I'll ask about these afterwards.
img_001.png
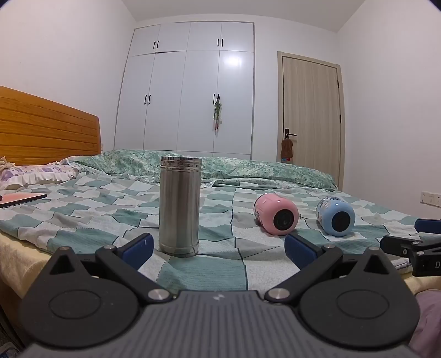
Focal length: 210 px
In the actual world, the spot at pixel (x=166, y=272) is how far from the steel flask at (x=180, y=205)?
3.9 inches
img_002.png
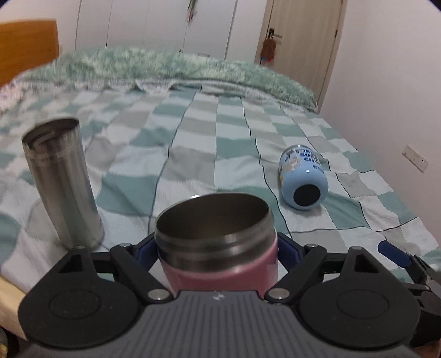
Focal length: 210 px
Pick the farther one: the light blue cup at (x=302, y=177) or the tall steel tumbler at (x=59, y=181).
the light blue cup
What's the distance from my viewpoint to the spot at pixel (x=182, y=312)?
2.1 inches
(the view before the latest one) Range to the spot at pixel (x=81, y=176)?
37.5 inches
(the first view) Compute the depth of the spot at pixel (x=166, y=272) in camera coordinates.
8.5 inches
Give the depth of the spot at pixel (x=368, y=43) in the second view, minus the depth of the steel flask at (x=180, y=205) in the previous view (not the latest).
38.5 inches
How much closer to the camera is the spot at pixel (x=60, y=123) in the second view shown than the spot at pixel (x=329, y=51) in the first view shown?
79.5 inches
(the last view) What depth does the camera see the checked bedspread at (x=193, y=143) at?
18.0 inches
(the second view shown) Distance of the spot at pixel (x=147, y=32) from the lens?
62.2 inches
